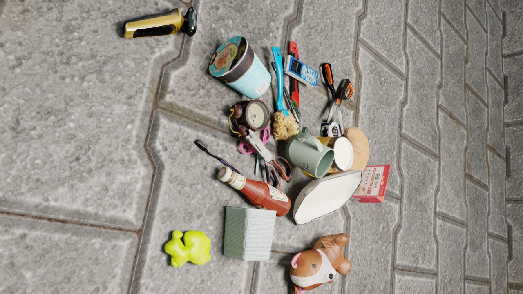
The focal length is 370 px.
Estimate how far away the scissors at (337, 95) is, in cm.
115.0
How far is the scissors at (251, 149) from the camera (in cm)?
93.4
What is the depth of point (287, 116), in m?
0.953
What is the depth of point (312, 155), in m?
0.908
